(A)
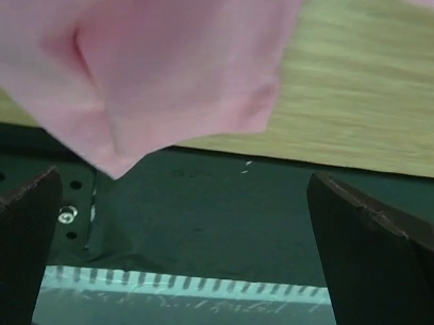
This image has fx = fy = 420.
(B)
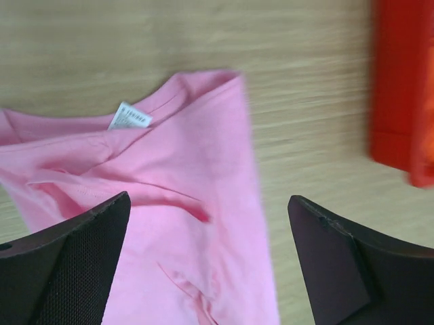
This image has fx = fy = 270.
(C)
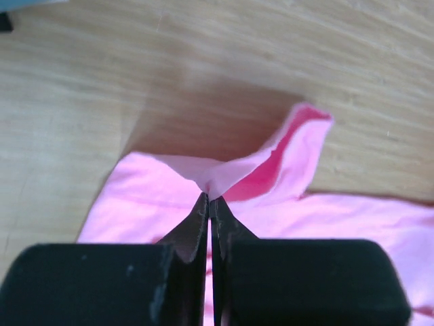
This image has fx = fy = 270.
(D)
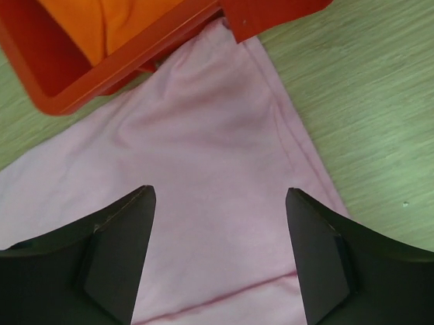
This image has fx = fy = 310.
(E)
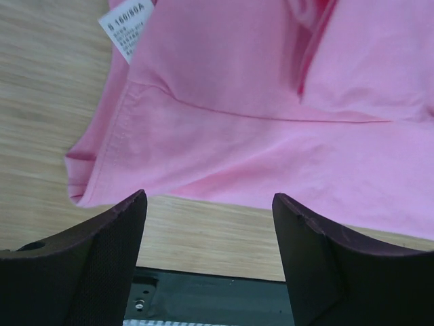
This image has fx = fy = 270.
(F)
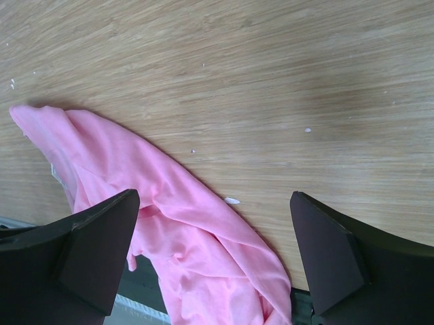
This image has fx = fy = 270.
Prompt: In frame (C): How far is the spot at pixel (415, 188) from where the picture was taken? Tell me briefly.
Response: That's 35.3 cm.

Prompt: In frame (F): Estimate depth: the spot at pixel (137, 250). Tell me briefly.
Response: The depth is 30.9 cm.

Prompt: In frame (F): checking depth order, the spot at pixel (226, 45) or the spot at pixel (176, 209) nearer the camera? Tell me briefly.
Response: The spot at pixel (226, 45), I think.

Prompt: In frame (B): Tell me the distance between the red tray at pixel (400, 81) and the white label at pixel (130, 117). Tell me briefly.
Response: Just about 29.3 cm.

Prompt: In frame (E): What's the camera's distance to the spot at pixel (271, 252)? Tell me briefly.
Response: Close to 29.0 cm.

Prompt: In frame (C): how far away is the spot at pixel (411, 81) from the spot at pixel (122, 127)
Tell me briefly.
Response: The distance is about 30.0 cm.

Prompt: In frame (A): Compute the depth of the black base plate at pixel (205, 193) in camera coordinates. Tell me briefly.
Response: The camera is 25.4 cm from the black base plate at pixel (205, 193).

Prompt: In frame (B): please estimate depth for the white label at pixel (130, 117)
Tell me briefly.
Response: Roughly 24.1 cm.

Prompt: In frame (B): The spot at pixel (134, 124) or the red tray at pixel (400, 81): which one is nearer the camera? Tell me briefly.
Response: Pretty sure it's the spot at pixel (134, 124).

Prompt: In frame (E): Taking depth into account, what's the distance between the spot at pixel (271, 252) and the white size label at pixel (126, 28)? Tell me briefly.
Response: It's about 24.9 cm.

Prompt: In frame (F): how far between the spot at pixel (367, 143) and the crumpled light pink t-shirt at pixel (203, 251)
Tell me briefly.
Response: Somewhere around 19.0 cm.

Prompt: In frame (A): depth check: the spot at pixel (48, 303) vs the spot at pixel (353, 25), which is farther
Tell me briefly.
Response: The spot at pixel (48, 303), by depth.

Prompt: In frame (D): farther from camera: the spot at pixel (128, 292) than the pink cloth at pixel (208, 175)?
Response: No

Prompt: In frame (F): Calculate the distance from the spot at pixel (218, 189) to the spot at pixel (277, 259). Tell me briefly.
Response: It's about 8.7 cm.

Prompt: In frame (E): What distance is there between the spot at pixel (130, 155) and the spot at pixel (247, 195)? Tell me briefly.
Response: It's about 10.5 cm.

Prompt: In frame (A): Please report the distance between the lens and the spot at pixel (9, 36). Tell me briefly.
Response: That's 18.3 cm.

